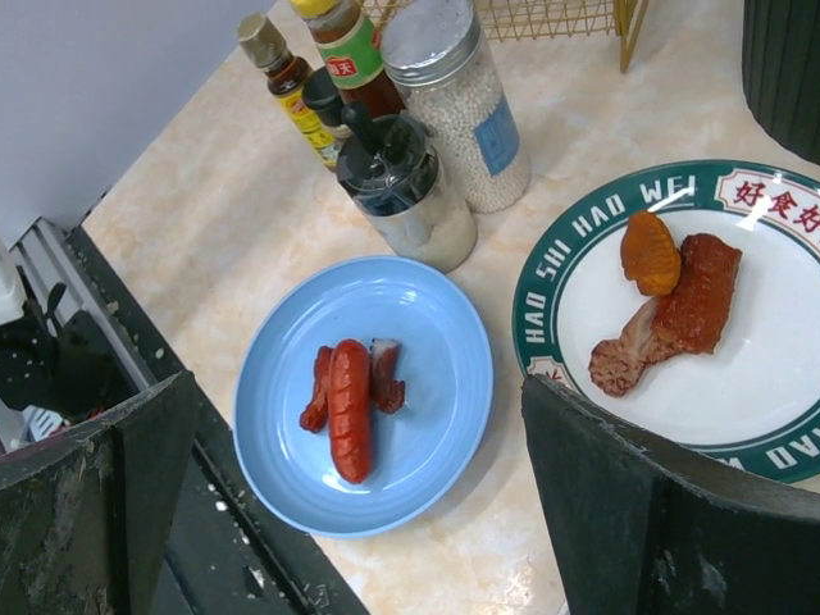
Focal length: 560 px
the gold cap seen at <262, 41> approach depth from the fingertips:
12.4in
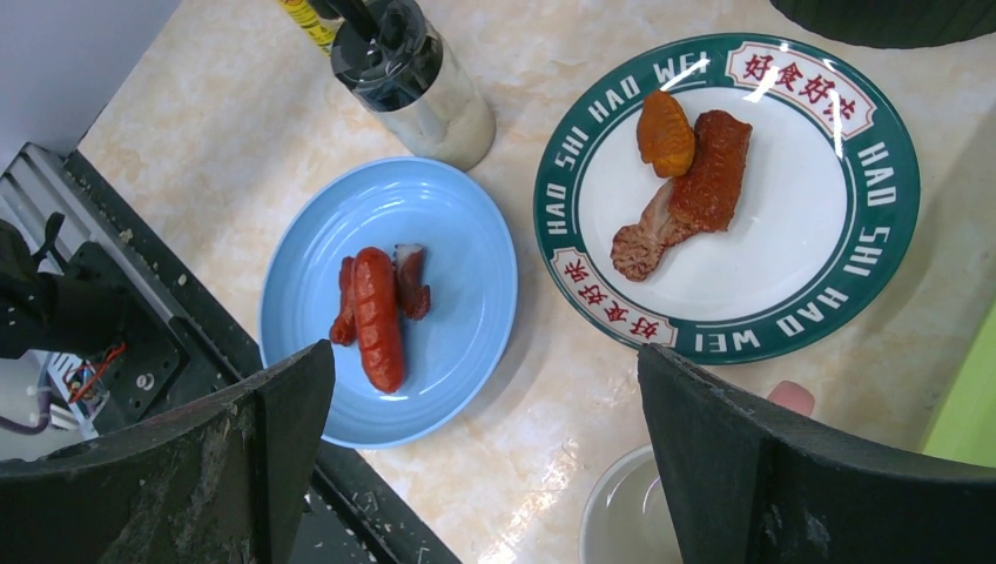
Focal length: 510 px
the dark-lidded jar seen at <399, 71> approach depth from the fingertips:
7.3in
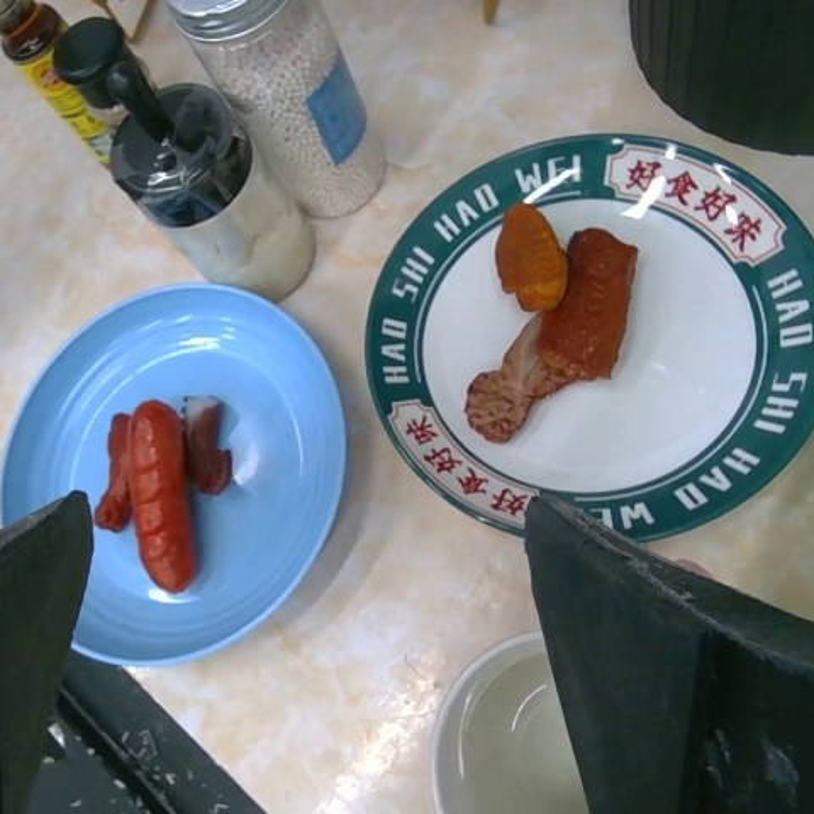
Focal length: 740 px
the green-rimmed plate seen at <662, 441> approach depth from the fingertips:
4.5in
